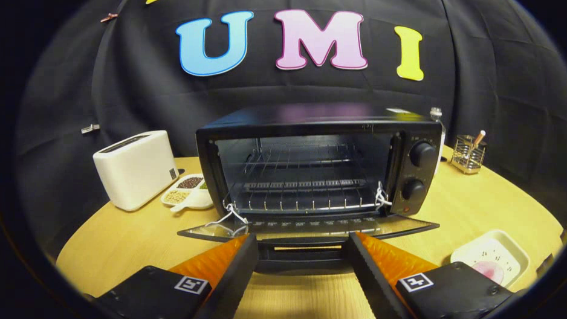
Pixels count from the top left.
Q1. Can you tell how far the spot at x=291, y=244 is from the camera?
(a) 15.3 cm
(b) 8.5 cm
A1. (a) 15.3 cm

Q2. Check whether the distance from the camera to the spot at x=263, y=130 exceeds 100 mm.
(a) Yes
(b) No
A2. (a) Yes

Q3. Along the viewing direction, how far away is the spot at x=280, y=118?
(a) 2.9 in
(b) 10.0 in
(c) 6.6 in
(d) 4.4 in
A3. (b) 10.0 in

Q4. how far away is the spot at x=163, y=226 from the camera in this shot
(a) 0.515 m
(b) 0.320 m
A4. (b) 0.320 m

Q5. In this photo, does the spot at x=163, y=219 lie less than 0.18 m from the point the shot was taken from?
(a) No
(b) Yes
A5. (a) No

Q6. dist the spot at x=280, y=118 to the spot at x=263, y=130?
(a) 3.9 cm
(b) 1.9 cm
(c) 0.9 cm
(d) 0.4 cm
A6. (a) 3.9 cm

